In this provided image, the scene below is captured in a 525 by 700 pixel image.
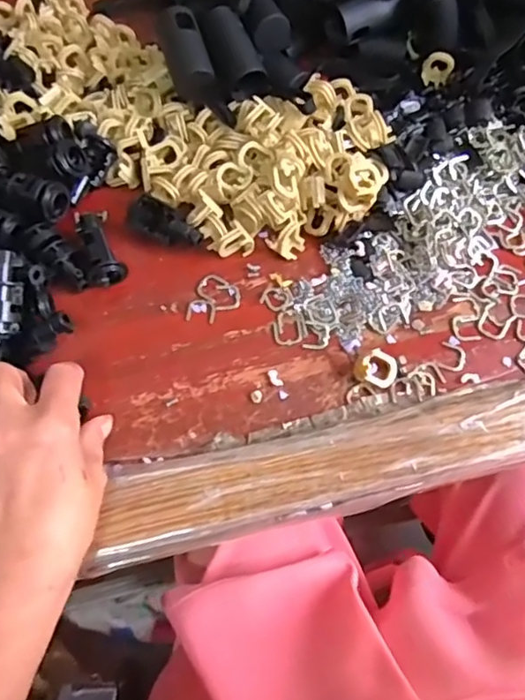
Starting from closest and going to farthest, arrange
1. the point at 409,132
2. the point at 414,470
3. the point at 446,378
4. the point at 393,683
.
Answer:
1. the point at 393,683
2. the point at 414,470
3. the point at 446,378
4. the point at 409,132

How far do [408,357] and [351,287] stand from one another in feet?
0.202

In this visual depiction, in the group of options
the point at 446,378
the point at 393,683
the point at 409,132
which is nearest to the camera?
the point at 393,683

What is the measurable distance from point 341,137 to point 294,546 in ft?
1.041

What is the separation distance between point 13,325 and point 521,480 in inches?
15.23

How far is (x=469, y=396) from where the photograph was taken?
373 mm

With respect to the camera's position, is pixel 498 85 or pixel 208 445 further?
pixel 498 85

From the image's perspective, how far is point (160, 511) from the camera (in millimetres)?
345

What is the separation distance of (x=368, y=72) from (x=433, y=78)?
0.053 meters

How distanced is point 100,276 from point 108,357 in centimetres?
5.5

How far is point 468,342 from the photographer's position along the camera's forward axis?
1.305ft

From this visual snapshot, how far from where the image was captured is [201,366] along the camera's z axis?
0.393 m

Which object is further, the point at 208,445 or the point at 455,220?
the point at 455,220

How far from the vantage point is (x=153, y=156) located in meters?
0.439

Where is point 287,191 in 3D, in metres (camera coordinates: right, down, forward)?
(0.017, -0.109, 0.402)

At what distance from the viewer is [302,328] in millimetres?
400

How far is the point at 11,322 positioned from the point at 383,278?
9.49 inches

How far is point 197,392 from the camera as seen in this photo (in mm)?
387

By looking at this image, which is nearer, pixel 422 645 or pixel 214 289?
pixel 422 645

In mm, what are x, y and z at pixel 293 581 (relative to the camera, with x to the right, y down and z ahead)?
(22, 161, 422)

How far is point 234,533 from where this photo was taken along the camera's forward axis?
1.131 ft

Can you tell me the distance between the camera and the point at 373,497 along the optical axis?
354 mm

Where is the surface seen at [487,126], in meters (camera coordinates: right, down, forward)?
(0.171, -0.169, 0.437)
